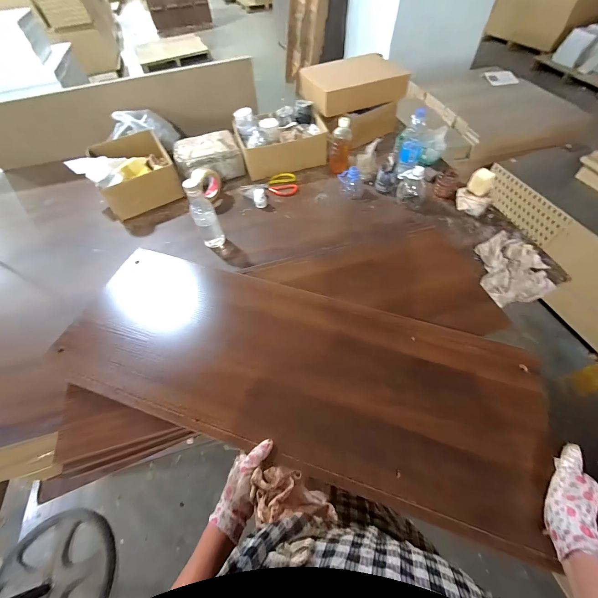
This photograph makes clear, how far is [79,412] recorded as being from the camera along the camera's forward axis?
1.740 feet

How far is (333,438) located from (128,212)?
94.4 centimetres

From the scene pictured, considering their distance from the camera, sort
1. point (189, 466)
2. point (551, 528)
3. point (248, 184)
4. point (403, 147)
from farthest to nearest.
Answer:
1. point (189, 466)
2. point (248, 184)
3. point (403, 147)
4. point (551, 528)

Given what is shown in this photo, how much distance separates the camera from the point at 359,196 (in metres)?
0.937

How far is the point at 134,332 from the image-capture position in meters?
0.591

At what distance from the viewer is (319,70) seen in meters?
1.045

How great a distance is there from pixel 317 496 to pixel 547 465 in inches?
14.61

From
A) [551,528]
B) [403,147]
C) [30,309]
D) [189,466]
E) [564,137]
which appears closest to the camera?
[551,528]

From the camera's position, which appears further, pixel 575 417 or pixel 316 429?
pixel 575 417

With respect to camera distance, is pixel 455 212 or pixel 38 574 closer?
pixel 455 212

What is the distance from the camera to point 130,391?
51.8 centimetres

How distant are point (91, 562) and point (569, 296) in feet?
7.910

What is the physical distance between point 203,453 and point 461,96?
2.839 meters

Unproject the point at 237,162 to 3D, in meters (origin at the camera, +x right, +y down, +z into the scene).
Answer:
(-0.235, -0.518, 1.030)

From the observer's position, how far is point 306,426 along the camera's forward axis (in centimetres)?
50.5

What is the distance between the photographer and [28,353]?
776 millimetres

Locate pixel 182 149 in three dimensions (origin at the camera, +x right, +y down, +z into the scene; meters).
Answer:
(-0.422, -0.543, 0.984)

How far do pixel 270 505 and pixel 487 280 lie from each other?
722 mm

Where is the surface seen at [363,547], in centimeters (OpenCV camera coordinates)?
(6.8, 26.3, 28.7)

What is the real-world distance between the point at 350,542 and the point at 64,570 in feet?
4.526

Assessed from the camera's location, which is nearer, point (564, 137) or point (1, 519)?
point (1, 519)

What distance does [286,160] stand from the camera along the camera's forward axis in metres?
1.046

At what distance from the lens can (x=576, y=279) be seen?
4.402 ft
